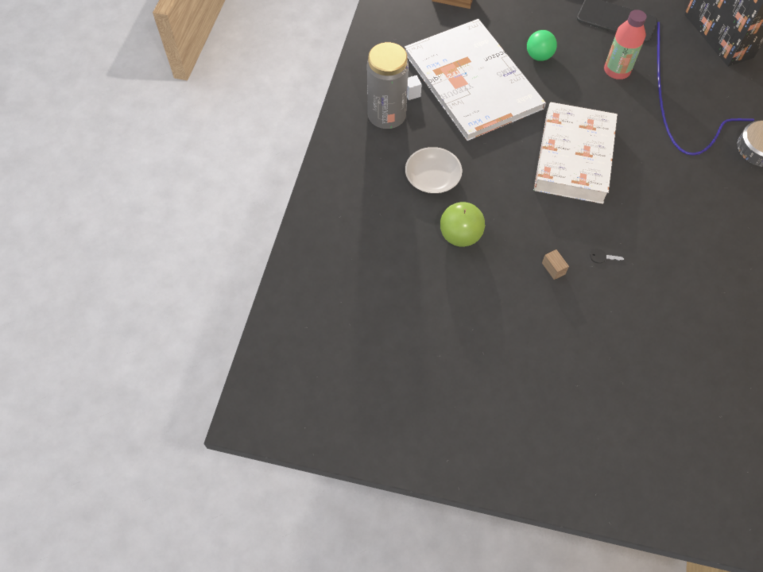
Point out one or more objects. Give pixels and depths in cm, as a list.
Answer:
- book (474, 79): 145.0 cm

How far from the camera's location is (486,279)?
1265 mm

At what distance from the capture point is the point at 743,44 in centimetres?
144.7

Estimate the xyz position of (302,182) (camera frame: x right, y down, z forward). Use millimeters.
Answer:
(-141, -184, 1357)

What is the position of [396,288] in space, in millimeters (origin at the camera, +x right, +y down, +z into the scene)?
(24, 5, 1256)

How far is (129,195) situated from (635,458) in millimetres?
1639

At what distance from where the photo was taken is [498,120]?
1.403m

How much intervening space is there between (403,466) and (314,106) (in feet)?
5.015

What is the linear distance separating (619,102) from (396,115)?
431 millimetres

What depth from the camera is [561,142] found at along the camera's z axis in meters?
1.358

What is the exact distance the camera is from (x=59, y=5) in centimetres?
258.7

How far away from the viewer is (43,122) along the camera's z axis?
2346 mm

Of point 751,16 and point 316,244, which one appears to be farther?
point 751,16

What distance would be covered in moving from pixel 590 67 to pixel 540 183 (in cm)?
32.0

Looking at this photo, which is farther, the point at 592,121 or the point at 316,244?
the point at 592,121

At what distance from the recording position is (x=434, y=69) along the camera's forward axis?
1.461 meters

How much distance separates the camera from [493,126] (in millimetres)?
1409

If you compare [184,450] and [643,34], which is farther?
[184,450]
